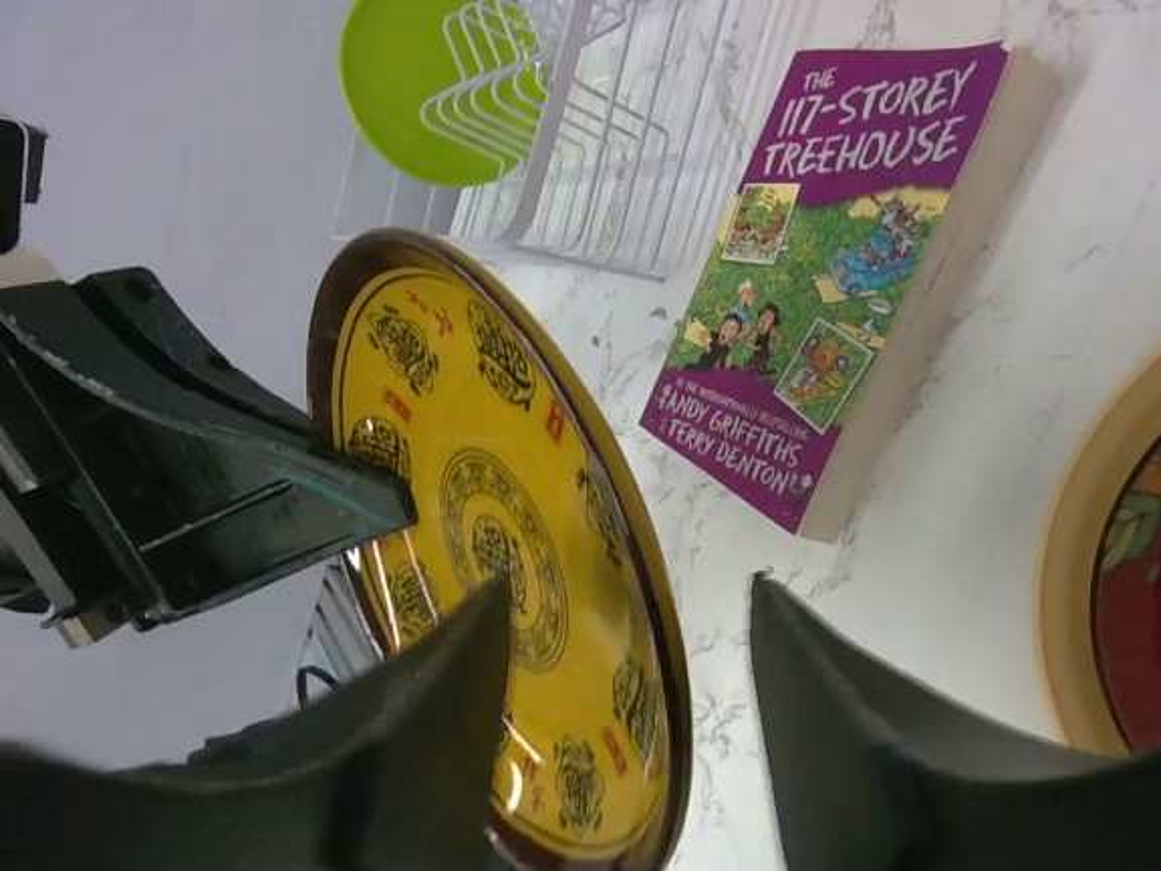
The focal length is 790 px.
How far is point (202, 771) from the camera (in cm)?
6.4
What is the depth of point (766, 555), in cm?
36.8
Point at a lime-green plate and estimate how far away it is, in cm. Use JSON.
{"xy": [396, 45], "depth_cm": 56.4}
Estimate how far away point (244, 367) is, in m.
0.706
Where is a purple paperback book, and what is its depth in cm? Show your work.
Position in the image: (867, 140)
Edges: (723, 483), (901, 51)
Size in pixels = √((901 − 723)² + (483 − 51)²) = 467 px
Actual size ≈ 19.5 cm
Distance = focal length × actual size ÷ size in pixels = 790 × 19.5 ÷ 467 = 33.0 cm
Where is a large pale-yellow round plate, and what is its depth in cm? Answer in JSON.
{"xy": [440, 384], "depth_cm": 18.2}
